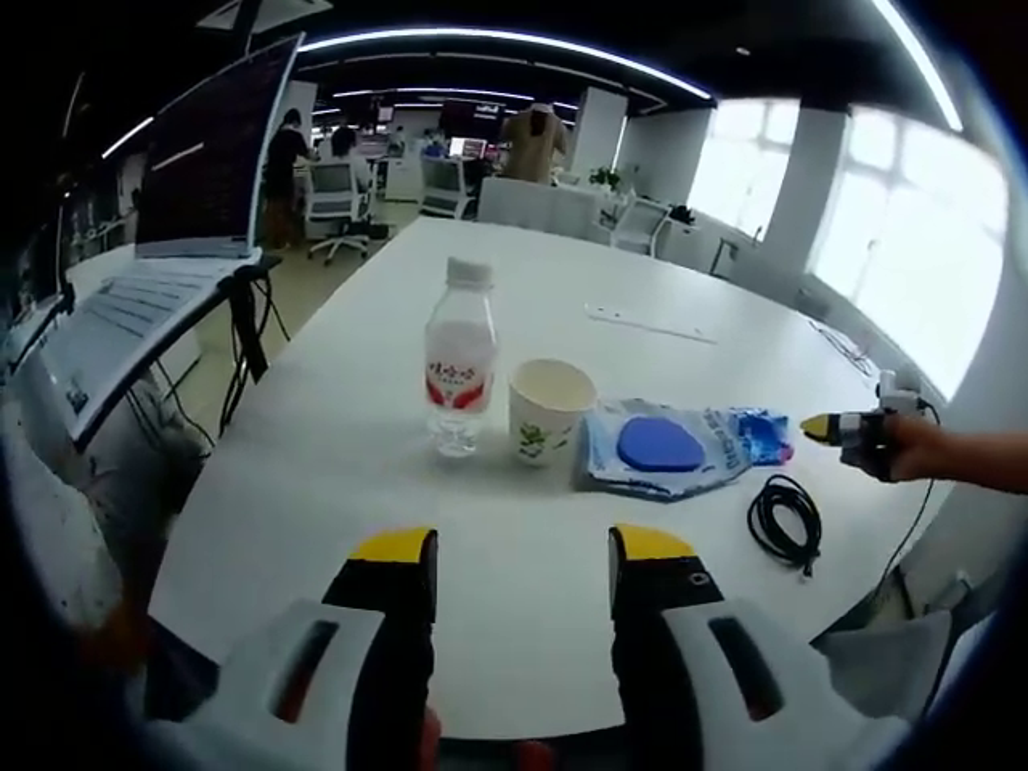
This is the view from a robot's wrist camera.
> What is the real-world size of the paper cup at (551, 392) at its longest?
8.8 centimetres
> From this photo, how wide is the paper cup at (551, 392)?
6.2 centimetres
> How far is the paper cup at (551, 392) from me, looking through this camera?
28.3 centimetres
